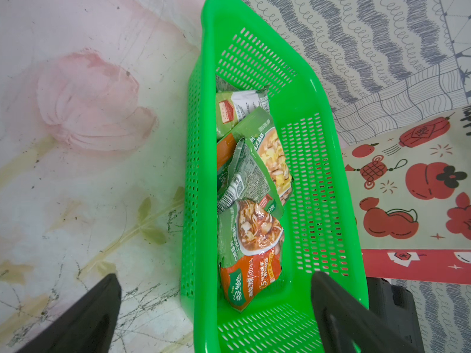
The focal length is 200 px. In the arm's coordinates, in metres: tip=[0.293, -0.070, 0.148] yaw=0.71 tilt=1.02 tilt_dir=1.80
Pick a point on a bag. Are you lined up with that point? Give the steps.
Bag: at (427, 188)
Going straight down, the gripper lands at: (135, 271)
Offset right in the picture ≈ 0.321 m
Offset up in the picture ≈ 0.091 m
Picture right, in the arm's axes = (cos(yaw), sin(yaw)) = (cos(0.71), sin(0.71)) = (0.758, 0.652)
Picture up, in the arm's axes = (-sin(yaw), cos(yaw)) = (-0.652, 0.758)
Move = offset right × picture right + offset up × picture up = 0.321 × (0.758, 0.652) + 0.091 × (-0.652, 0.758) = (0.184, 0.278) m
Goal = tip + move = (0.293, -0.070) + (0.184, 0.278) = (0.477, 0.208) m
Distance to move = √(0.184² + 0.278²) = 0.333 m
Lined up (within 0.02 m)? 0.333 ≥ 0.02, so no
